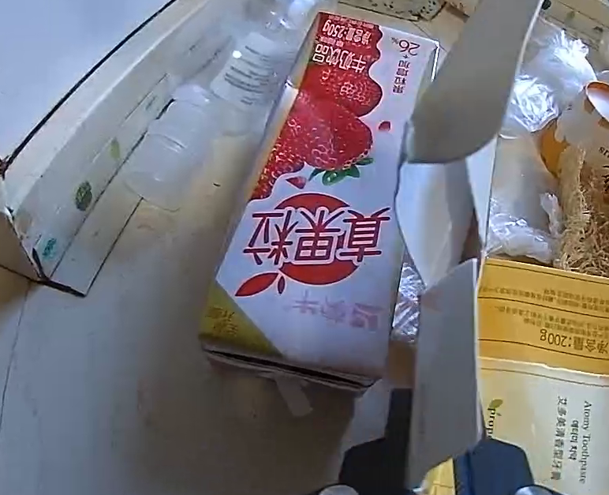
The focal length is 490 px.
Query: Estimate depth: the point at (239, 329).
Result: 0.125 meters or so.
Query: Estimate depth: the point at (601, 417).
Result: 0.127 meters or so.
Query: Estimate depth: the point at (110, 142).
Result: 0.180 meters or so.
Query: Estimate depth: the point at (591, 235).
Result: 0.172 meters or so.
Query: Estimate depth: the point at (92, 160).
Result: 0.172 meters or so.
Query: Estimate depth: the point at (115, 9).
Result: 0.165 meters or so.
